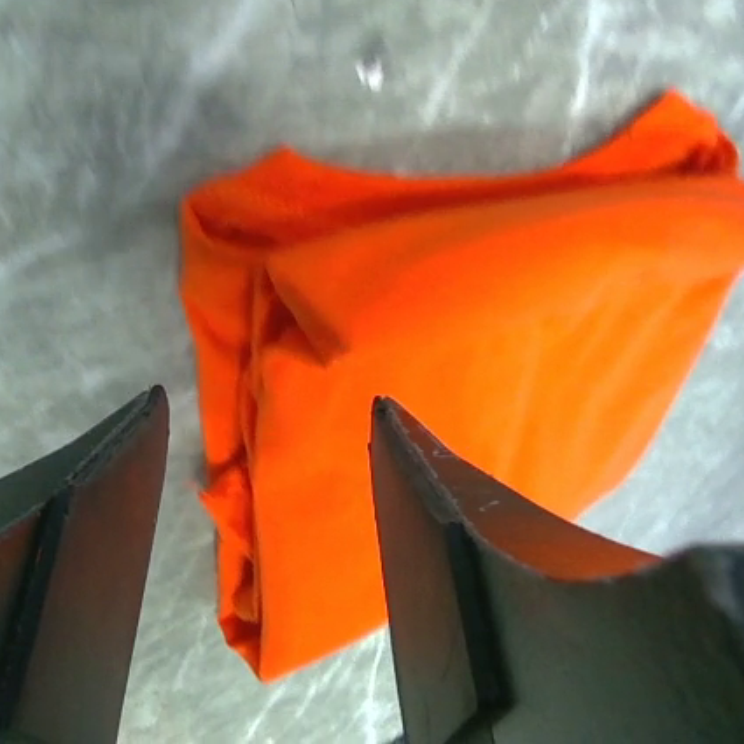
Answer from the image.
the orange cloth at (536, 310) lateral displacement relative to the gripper:
79 mm right
TCP to the orange cloth along tool axis:
57 mm
